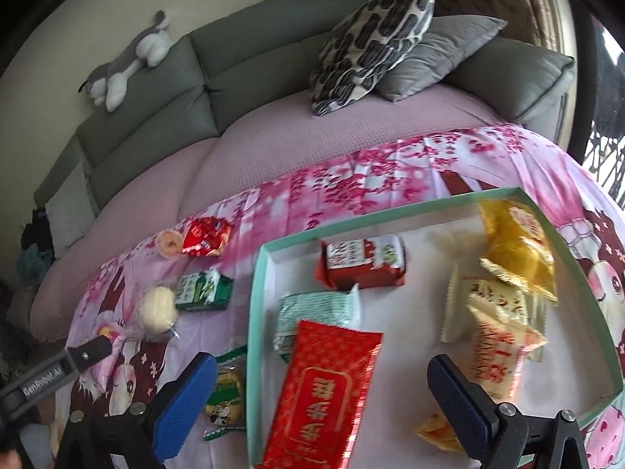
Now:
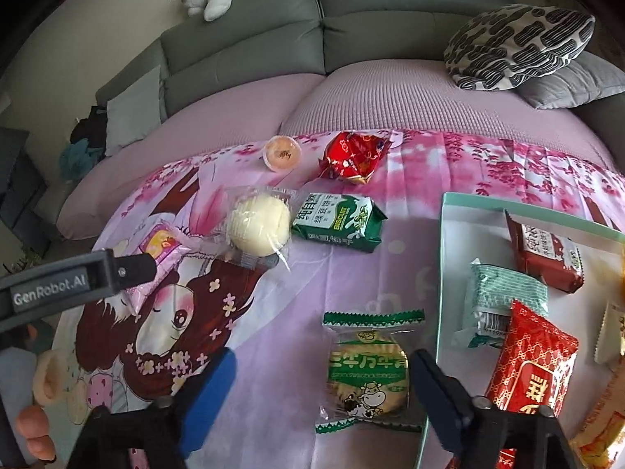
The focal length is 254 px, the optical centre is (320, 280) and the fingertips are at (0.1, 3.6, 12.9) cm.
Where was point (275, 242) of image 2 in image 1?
[166, 322]
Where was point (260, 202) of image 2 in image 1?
[150, 295]
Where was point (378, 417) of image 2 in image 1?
[232, 424]
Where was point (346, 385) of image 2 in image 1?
[210, 406]
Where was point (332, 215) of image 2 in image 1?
[193, 291]
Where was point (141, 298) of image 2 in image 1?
[104, 379]
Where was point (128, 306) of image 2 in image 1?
[98, 387]
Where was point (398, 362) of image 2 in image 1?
[233, 384]
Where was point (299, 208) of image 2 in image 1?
[178, 290]
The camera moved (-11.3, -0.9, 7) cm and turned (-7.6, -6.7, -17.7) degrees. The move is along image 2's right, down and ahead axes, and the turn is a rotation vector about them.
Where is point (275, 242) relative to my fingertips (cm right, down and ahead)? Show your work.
In image 1: (166, 322)
Lens distortion: too large to triangulate
Depth ≈ 20.5 cm
Right of the camera = (x - centre x) * depth / focal length = (275 - 320) * 20.5 / 254 = -3.6 cm
Down from the camera = (y - centre y) * depth / focal length = (242 - 280) * 20.5 / 254 = -3.1 cm
From the fingertips = (right, down, depth) - fingertips = (-3.6, -3.1, 20.5) - (0.1, 3.6, 12.9) = (-3.7, -6.7, 7.6) cm
Between the fingers? no
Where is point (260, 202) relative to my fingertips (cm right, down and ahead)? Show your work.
In image 1: (150, 295)
Lens distortion: too large to triangulate
Depth ≈ 20.4 cm
Right of the camera ≈ -5.1 cm
Down from the camera ≈ -6.6 cm
From the fingertips = (right, down, depth) - fingertips = (-5.1, -6.6, 20.4) - (0.1, 3.6, 12.9) = (-5.2, -10.2, 7.5) cm
Between the fingers? no
